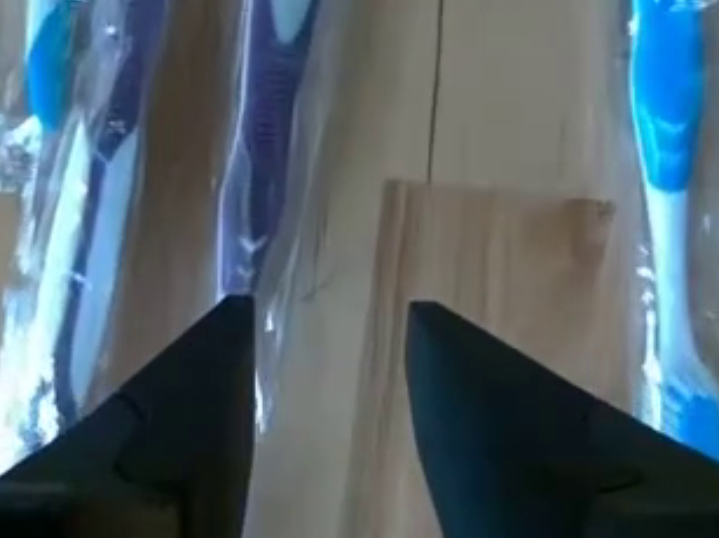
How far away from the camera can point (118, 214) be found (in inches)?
5.40

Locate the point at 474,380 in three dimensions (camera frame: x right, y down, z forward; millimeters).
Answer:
(12, 11, 82)

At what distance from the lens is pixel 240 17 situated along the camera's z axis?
0.134 metres

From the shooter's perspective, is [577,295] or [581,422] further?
[577,295]

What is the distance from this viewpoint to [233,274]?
0.144 m

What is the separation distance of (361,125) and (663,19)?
0.054 m

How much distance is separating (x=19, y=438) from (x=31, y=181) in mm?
51

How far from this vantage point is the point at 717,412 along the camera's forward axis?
0.151m

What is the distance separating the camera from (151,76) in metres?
0.134

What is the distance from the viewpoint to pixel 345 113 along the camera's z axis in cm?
14.1

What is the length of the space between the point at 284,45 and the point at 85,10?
0.035 meters

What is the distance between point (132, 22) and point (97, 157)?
25 mm

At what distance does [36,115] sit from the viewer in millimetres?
130

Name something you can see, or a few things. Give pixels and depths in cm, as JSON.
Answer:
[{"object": "purple-handled toothbrush", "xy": [279, 92], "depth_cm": 13.4}]

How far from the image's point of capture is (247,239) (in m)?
0.142

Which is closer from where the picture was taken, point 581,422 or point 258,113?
point 581,422

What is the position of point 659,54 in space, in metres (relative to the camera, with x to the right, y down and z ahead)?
(0.051, -0.037, 0.134)
